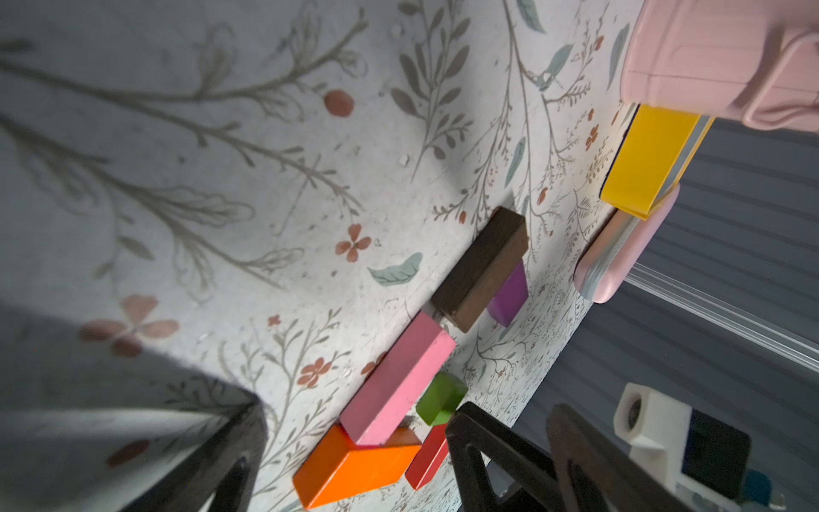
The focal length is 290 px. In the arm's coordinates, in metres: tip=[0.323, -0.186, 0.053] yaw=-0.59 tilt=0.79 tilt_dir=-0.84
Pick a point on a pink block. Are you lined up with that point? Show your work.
Pink block: at (399, 376)
Where the gripper would land if lowered straight down: (347, 350)
Gap right in the picture ≈ 0.017 m
Gap up in the picture ≈ -0.021 m
Picture right, in the arm's axes = (cos(yaw), sin(yaw)) = (cos(-0.59), sin(-0.59)) = (0.831, -0.556)
Picture up, in the arm's axes = (-sin(yaw), cos(yaw)) = (0.556, 0.831)
Move = gap right × picture right + gap up × picture up = 0.017 × (0.831, -0.556) + (-0.021) × (0.556, 0.831) = (0.002, -0.027) m
New position = tip + move = (0.323, -0.186) + (0.002, -0.027) = (0.325, -0.213) m
Length of the move = √(0.002² + (-0.027)²) = 0.027 m
Lined up (within 0.02 m)? 0.027 ≥ 0.02, so no
